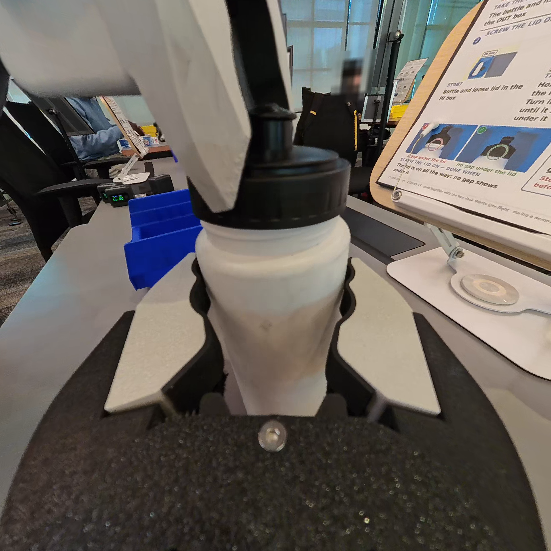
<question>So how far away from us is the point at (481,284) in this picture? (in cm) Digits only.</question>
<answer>32.3</answer>
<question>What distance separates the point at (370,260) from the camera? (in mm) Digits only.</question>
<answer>410</answer>
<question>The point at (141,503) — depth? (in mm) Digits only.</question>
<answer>40</answer>
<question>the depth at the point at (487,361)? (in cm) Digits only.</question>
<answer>24.3</answer>
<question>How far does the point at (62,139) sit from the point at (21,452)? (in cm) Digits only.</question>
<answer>209.9</answer>
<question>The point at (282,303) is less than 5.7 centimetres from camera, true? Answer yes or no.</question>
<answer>no</answer>
